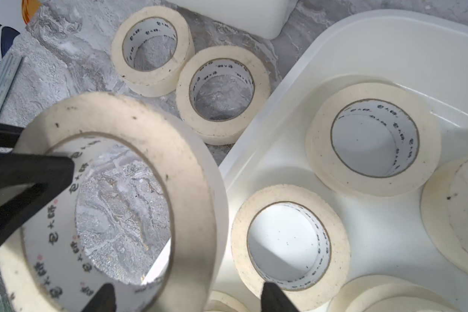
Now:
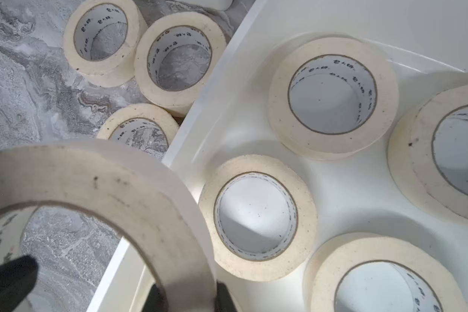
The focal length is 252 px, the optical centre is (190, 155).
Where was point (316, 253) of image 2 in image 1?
[342, 289]
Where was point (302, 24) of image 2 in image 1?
[349, 65]
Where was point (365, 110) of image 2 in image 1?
[404, 157]
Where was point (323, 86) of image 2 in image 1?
[361, 127]
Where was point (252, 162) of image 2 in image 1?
[290, 192]
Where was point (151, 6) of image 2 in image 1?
[198, 24]
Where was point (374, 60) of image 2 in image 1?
[419, 111]
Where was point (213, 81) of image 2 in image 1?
[266, 111]
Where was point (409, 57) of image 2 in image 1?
[450, 112]
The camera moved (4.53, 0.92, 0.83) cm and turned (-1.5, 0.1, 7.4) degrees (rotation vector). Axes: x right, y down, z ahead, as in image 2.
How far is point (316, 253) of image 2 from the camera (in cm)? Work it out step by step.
Match in image 1: (342, 289)
Lens distortion: small, but non-square pixels can throw off triangulation
Depth by eye ≈ 25.9 cm
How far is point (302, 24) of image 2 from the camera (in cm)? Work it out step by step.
Match in image 1: (349, 65)
Lens distortion: small, but non-square pixels can throw off triangulation
Depth by eye ≈ 28.9 cm
